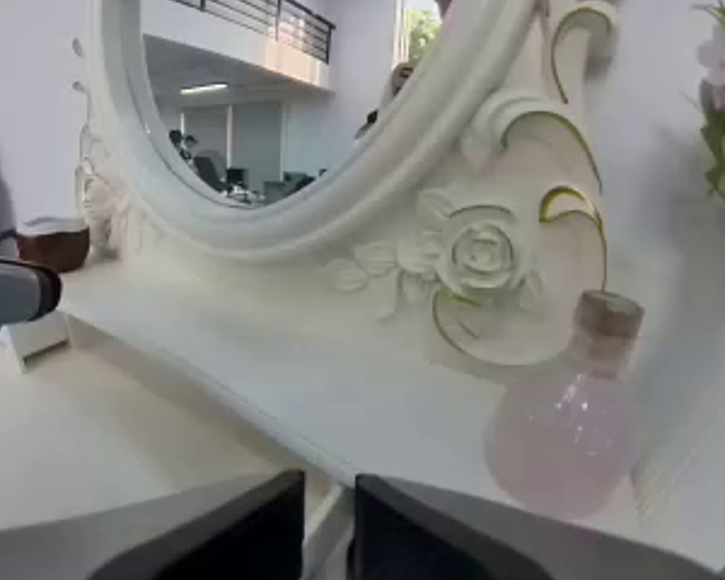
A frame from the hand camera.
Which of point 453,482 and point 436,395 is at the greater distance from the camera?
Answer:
point 436,395
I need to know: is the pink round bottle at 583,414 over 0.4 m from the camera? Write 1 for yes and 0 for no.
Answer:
0
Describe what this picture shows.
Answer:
A gripper is in front of a white dressing table with an ornate carved mirror, a round pink bottle with a stopper on the right, and a brown bowl-like object on the left.
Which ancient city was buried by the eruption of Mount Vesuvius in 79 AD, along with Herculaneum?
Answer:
Pompeii
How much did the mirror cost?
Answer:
Can't tell from the photo.
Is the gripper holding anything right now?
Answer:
No, the gripper doesn't appear to be holding anything.
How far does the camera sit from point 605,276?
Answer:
0.212 m
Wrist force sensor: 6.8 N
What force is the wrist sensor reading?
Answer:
The wrist force sensor reads 6.8 N.
